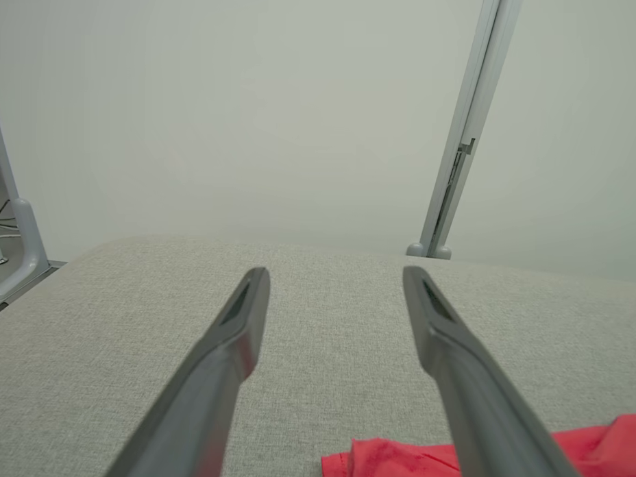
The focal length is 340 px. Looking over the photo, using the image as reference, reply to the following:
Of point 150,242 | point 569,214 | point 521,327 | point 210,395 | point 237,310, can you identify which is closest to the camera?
point 210,395

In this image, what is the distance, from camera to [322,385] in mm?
257

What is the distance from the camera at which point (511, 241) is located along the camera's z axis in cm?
79.2

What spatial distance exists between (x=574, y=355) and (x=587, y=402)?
0.06 m

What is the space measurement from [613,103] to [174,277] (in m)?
0.88

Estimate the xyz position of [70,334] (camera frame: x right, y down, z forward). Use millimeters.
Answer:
(-209, 82, 297)

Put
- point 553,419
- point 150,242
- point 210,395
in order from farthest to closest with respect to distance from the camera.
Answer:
point 150,242 → point 553,419 → point 210,395

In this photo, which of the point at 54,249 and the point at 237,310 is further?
the point at 54,249

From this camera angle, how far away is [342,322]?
325 millimetres

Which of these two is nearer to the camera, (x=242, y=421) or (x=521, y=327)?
(x=242, y=421)

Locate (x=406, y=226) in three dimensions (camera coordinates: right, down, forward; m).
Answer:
(0.210, -0.027, 0.787)

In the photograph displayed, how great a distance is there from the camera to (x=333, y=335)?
0.31 meters

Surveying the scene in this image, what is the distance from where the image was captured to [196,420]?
6.3 centimetres

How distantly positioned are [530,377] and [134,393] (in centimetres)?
31.0

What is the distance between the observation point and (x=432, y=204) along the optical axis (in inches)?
29.94

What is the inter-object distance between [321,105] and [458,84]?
0.28m

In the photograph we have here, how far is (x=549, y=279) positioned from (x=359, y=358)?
0.34 meters

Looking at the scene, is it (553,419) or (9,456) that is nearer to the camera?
(9,456)

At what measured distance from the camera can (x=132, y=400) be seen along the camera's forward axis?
0.791 feet

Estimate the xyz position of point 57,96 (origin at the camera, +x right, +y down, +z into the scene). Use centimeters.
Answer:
(-52.0, -28.5, 68.4)

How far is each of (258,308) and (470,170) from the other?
2.429 ft

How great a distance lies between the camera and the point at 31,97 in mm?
686

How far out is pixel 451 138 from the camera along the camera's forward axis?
0.69 m
